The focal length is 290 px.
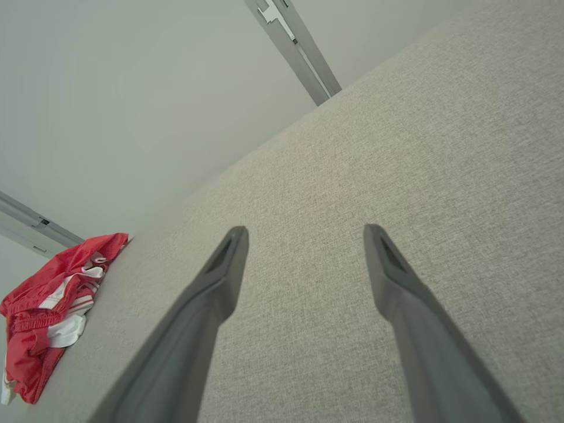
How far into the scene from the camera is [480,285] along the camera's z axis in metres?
0.155

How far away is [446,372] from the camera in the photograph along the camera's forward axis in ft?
0.202

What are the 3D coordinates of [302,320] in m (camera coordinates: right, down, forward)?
(0.015, 0.080, 0.212)

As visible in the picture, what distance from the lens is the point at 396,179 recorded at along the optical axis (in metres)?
0.233

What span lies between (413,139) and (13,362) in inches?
24.41

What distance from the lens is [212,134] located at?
31.58 inches

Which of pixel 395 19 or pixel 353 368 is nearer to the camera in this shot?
pixel 353 368

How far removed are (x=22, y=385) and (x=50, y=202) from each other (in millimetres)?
714

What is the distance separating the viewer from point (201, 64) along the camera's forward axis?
0.685m

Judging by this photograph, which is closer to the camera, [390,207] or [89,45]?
[390,207]

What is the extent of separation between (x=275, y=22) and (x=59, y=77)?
54.6 centimetres

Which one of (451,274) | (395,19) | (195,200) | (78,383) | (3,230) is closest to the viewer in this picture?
(451,274)

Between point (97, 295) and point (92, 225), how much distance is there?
62.2 centimetres

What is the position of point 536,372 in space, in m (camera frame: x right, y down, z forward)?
(0.118, 0.075, 0.125)

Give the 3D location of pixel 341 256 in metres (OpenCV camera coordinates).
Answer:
(0.046, 0.035, 0.222)

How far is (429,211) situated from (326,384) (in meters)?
0.133

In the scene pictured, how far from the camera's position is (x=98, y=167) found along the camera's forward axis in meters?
0.880

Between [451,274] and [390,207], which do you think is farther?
[390,207]

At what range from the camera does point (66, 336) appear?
46.9 centimetres

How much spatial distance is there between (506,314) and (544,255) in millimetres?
38

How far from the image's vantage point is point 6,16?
62.3 cm

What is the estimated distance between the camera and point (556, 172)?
16.0cm

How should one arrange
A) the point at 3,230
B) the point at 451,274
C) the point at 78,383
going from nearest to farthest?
the point at 451,274 < the point at 78,383 < the point at 3,230
